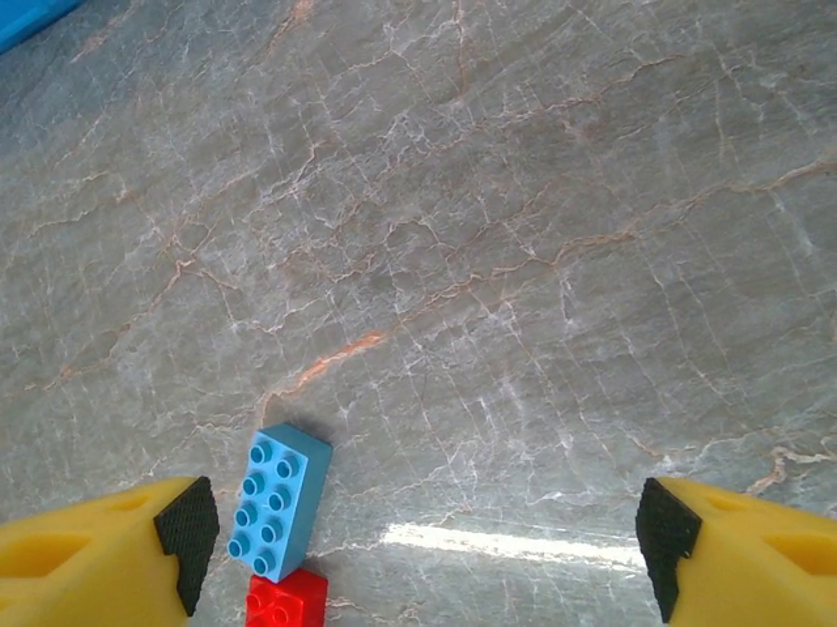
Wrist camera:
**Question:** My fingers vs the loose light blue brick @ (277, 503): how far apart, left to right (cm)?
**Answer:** Roughly 6.6 centimeters left for the loose light blue brick @ (277, 503).

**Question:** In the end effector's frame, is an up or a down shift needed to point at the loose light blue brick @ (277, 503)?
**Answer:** For pointing at the loose light blue brick @ (277, 503), the required vertical shift in the tool frame is down.

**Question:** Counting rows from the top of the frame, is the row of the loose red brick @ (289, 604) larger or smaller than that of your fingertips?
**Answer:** The row number is larger for the loose red brick @ (289, 604).

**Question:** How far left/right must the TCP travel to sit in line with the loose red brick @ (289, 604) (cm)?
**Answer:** Looks like 6.1 centimeters left.

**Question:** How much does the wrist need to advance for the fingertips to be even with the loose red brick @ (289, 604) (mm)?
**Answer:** Roughly 79 millimeters ahead of the tips.

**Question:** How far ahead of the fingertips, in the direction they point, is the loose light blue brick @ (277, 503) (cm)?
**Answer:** Still 10.0 centimeters.

